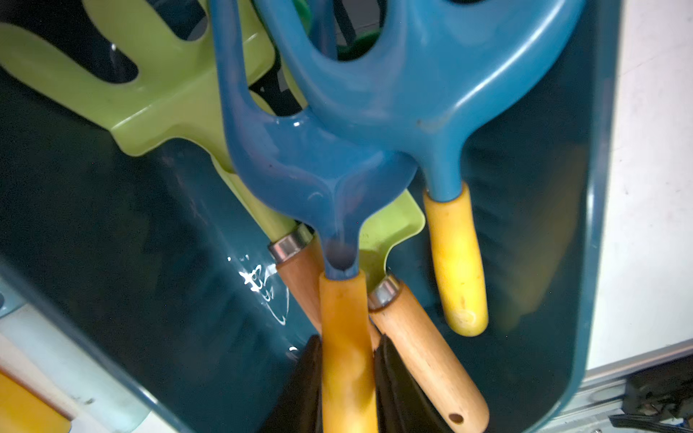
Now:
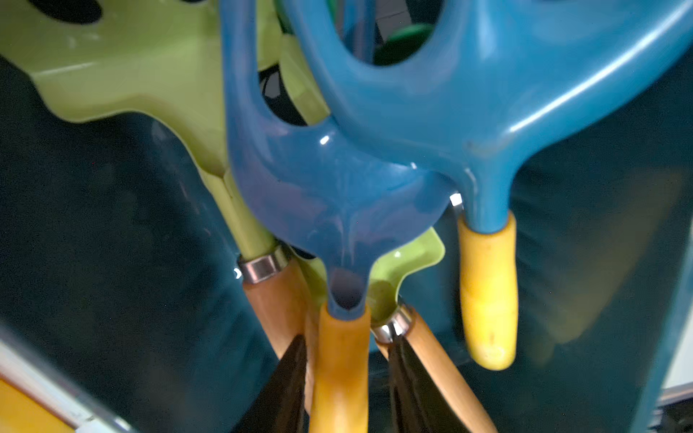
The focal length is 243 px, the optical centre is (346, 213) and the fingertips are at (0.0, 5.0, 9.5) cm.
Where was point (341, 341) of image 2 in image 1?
[339, 299]
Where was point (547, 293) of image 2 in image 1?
[511, 266]
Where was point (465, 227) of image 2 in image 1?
[428, 197]
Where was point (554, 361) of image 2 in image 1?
[521, 331]
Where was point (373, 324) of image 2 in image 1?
[368, 291]
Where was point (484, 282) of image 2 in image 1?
[448, 246]
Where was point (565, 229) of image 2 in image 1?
[515, 204]
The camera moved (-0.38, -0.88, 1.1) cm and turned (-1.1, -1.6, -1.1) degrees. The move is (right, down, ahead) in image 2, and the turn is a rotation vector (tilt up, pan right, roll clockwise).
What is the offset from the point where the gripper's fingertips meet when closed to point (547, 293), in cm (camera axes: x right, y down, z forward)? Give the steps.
In image 1: (511, 266)
Lens distortion: small
With the camera's turn undone = (511, 266) rotated by (1.1, 1.6, 1.1) degrees = (519, 265)
Shift in x = 519 - 547 = -28 px
Pixels from centre = 519 - 346 = 173 px
Depth = (focal length * move right - pixels from centre * move ahead) / shift = (243 * (-0.38) - 173 * 1.1) / (-28) = (-92.34 - 190.3) / (-28) = -282.64 / (-28) = 10.1 cm
Right of the camera = (x - centre x) * depth / focal length = (547 - 346) * 10.1 / 243 = 8.4 cm
Down from the camera = (y - centre y) * depth / focal length = (293 - 213) * 10.1 / 243 = 3.3 cm
Offset = (right, down, depth) - fingertips = (8.4, 3.3, 10.1) - (0.0, 5.0, 9.5) = (8.4, -1.7, 0.6) cm
Between the fingers? no
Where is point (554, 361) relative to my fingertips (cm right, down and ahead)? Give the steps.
In image 1: (521, 331)
Lens distortion: small
With the camera's turn undone = (521, 331) rotated by (1.1, 1.6, 1.1) degrees = (528, 331)
Shift in y = 331 - 361 = -30 px
Pixels from centre = 331 - 213 = 118 px
Depth = (focal length * move down - pixels from centre * move ahead) / shift = (243 * (-0.88) - 118 * 1.1) / (-30) = (-213.84 - 129.8) / (-30) = -343.64 / (-30) = 11.5 cm
Right of the camera ≈ 9.9 cm
Down from the camera ≈ 6.6 cm
Offset = (right, down, depth) - fingertips = (9.9, 6.6, 11.5) - (0.0, 5.0, 9.5) = (9.9, 1.6, 2.0) cm
Between the fingers? no
